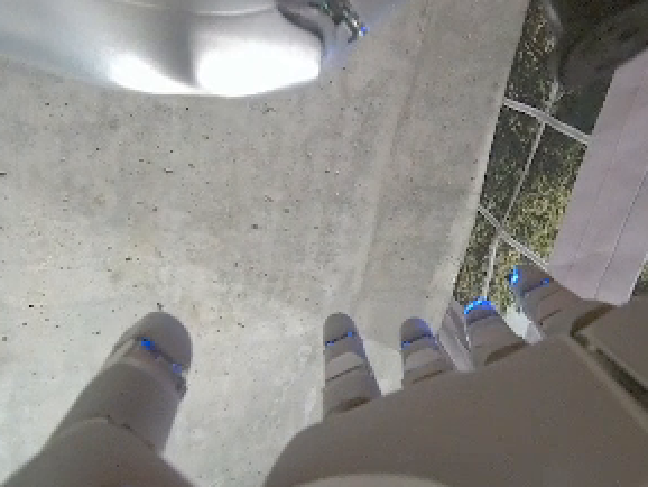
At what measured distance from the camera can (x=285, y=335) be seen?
0.999 m

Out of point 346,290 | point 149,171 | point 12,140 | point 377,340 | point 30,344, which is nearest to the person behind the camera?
point 12,140

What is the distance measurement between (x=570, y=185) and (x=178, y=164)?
58.7 centimetres

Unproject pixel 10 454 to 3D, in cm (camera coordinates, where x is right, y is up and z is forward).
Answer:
(-50.7, -32.4, 93.4)

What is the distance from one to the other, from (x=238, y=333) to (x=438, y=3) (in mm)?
624

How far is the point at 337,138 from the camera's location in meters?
0.832

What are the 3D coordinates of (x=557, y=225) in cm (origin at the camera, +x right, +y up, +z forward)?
(37.2, 2.6, 74.7)

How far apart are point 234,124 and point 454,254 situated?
0.516 m

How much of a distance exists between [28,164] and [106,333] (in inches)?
10.75

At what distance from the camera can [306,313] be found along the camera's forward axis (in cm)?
99.1

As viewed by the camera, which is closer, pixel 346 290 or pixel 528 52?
pixel 528 52

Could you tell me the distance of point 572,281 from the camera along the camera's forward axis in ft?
2.352

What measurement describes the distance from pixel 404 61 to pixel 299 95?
0.177 meters

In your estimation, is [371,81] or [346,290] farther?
[346,290]

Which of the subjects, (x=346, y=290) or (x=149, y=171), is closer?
(x=149, y=171)

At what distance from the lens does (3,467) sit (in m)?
0.941

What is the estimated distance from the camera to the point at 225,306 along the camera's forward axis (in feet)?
3.034

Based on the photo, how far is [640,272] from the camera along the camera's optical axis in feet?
1.991

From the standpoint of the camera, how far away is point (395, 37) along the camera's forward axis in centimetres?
77.9

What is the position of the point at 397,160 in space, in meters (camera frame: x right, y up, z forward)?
(0.137, 0.135, 0.886)

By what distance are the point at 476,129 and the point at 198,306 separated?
57.3 centimetres

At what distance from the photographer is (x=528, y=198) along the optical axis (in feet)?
2.664

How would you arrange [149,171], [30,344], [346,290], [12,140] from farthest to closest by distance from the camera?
[346,290]
[30,344]
[149,171]
[12,140]
